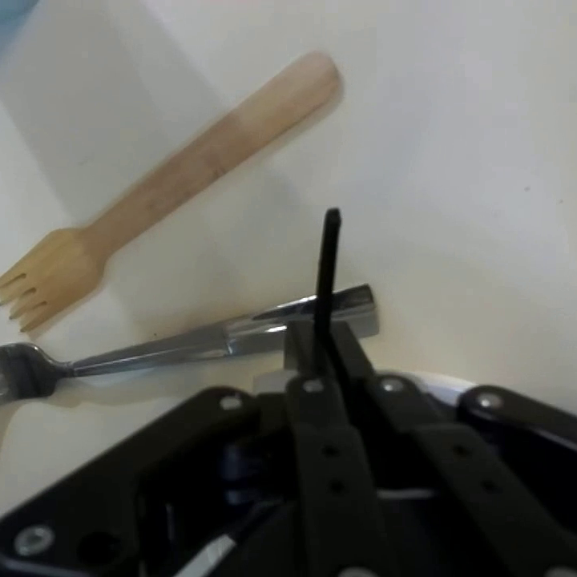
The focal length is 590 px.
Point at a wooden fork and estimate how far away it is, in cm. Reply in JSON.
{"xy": [54, 275], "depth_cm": 22.8}
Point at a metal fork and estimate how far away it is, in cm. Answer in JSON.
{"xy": [8, 373], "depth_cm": 24.2}
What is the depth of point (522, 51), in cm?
17.2
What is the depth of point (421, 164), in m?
0.188
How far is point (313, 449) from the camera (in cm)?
9.8
